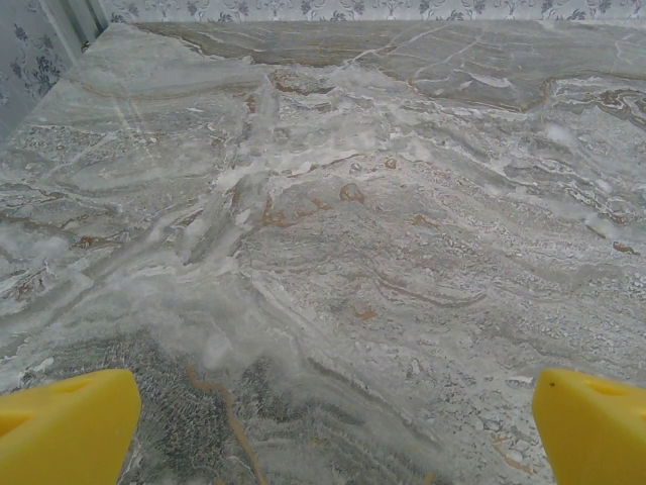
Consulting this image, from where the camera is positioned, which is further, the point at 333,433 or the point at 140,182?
the point at 140,182

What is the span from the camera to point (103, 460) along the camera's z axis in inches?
3.18

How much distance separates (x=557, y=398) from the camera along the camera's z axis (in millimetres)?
84

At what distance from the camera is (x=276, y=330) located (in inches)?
6.80

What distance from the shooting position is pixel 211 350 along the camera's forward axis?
16.8 cm

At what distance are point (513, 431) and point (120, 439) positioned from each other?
0.428ft

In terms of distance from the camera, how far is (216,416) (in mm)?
151

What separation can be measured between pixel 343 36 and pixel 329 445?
0.321 metres

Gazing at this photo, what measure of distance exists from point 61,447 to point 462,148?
0.238m

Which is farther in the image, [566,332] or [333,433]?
[566,332]

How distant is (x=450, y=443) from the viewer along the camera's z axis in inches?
5.62

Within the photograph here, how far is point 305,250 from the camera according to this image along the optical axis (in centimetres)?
20.0

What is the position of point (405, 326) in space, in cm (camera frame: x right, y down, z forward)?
(3.4, 3.6, 17.2)

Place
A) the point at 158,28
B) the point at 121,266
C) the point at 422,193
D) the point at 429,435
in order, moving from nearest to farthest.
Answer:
the point at 429,435 < the point at 121,266 < the point at 422,193 < the point at 158,28

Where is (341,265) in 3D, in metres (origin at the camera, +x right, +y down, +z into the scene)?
(0.007, 0.011, 0.193)

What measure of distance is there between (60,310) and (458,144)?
235 millimetres

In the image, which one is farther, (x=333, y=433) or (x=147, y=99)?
(x=147, y=99)

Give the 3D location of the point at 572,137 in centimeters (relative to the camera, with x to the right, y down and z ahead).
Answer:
(15.4, -6.6, 24.7)

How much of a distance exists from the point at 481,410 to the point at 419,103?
20.4 centimetres

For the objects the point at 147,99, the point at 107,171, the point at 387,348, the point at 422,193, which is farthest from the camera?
the point at 147,99

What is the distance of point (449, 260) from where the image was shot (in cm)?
19.3

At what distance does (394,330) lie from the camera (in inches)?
6.73

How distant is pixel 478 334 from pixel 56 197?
24.2 cm
